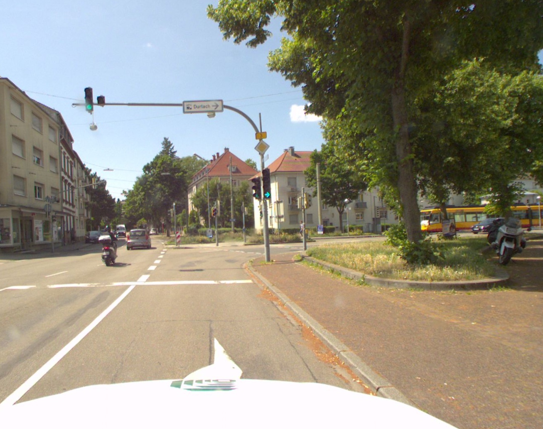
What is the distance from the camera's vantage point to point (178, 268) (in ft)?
45.7

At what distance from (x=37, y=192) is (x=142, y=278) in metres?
26.9

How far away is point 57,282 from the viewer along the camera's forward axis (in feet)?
34.6

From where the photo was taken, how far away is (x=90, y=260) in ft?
59.9

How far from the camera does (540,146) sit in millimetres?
27901

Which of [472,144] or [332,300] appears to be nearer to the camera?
[332,300]

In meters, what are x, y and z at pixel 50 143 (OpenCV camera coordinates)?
(-21.11, -6.71, 35.33)

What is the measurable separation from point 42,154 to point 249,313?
3396 centimetres

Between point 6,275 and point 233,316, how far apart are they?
33.0 feet

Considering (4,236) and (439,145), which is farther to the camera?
(4,236)

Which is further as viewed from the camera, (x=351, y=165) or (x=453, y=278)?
(x=351, y=165)

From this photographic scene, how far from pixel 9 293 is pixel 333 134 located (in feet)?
51.3

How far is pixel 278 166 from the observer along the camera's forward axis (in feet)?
213

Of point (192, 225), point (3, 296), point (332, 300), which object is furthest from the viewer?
point (192, 225)

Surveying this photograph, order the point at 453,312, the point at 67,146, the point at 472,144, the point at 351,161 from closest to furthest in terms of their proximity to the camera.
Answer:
the point at 453,312 < the point at 472,144 < the point at 351,161 < the point at 67,146

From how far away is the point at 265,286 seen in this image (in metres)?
9.81

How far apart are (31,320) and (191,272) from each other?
6.50 metres

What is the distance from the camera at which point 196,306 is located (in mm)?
7353

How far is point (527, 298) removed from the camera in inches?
286

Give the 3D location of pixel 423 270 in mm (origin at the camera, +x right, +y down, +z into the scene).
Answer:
(2957, 1135, 8882)

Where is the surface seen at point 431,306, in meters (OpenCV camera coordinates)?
(2.38, 1.42, 6.80)

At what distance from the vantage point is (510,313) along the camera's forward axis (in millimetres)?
6208

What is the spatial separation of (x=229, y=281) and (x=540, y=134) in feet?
81.7
